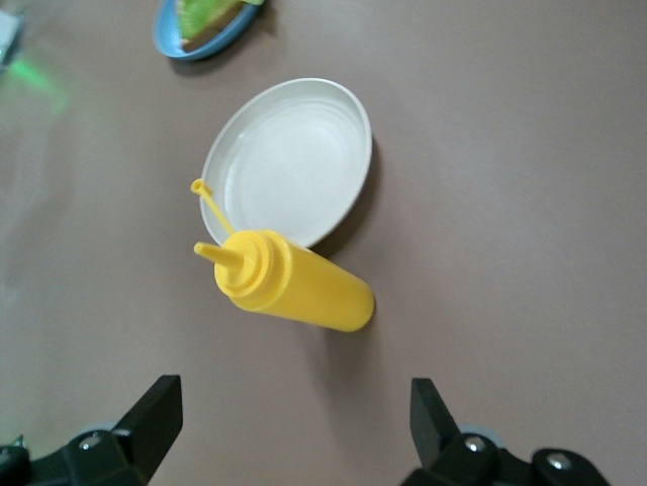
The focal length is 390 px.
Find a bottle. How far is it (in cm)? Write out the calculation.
Pixel: (270, 275)
Edge pixels: (276, 314), (292, 242)
Size in pixels = √((292 - 276)² + (314 - 242)²) = 74 px
Real size ≈ 4.3 cm
Distance = focal length × real size / size in pixels = 390 × 4.3 / 74 = 22.7 cm
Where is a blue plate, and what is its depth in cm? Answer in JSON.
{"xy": [167, 37], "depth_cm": 57.3}
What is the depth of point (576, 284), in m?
0.270
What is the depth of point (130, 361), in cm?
43.8
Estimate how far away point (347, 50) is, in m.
0.432
